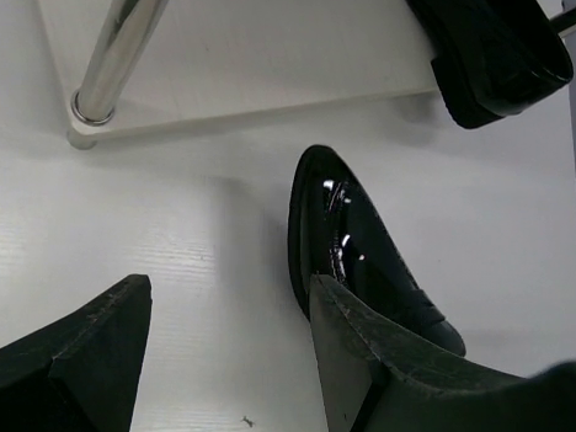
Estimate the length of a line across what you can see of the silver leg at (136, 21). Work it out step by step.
Physical span ≈ 2.3 cm
Endpoints: (110, 9), (153, 30)
Span in pixels = √((153 - 110)² + (30 - 9)²) = 48 px
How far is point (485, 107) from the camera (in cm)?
48.3
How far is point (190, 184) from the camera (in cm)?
44.1
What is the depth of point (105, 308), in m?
0.11
